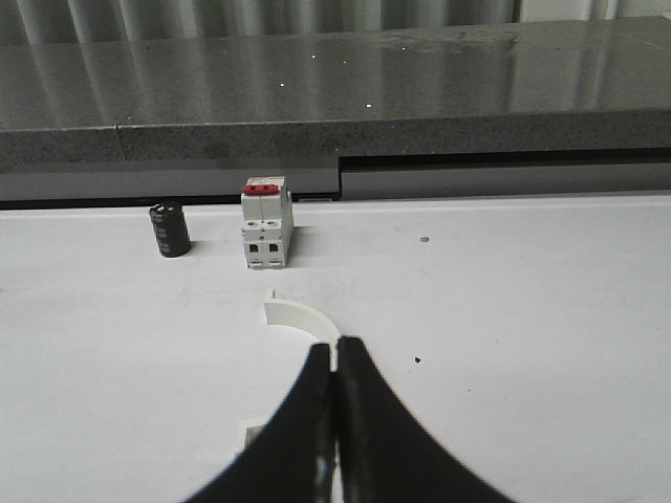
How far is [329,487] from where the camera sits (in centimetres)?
7.0

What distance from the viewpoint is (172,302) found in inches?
17.17

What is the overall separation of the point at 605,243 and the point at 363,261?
224 millimetres

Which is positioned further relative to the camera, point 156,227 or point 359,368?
point 156,227

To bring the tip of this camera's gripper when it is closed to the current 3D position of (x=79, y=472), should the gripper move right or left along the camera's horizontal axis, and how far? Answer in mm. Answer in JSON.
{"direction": "left", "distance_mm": 148}

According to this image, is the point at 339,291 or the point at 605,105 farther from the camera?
the point at 605,105

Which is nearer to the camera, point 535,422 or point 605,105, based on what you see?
point 535,422

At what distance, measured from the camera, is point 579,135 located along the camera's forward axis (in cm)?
51.5

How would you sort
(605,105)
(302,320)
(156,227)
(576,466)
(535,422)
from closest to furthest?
(576,466), (535,422), (302,320), (156,227), (605,105)

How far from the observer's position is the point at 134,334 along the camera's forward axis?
0.402 metres

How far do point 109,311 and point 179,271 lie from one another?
0.070 meters

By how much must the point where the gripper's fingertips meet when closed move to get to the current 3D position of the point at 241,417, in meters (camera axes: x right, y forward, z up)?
(-0.060, 0.210, -0.080)

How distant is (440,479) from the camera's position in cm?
6.4

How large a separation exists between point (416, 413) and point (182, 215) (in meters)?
0.286

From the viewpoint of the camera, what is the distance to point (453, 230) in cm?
51.5

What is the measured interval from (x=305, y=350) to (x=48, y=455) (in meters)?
0.171

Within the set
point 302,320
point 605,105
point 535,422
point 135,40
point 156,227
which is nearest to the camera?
point 535,422

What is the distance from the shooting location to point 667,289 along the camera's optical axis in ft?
1.368

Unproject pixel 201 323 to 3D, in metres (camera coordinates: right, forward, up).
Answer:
(-0.103, 0.411, -0.067)

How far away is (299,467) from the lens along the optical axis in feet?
0.223

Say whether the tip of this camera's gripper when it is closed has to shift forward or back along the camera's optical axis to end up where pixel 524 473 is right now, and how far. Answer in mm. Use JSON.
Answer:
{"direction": "forward", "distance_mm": 167}

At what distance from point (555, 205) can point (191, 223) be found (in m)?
0.386

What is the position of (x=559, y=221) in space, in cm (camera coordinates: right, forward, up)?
(22.7, 51.8, 1.8)

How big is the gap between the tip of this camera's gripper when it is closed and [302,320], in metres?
0.277

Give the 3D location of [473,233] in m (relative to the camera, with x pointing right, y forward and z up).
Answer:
(0.139, 0.509, 0.006)

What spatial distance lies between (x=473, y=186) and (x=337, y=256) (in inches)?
7.64

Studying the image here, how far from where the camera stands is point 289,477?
0.215ft
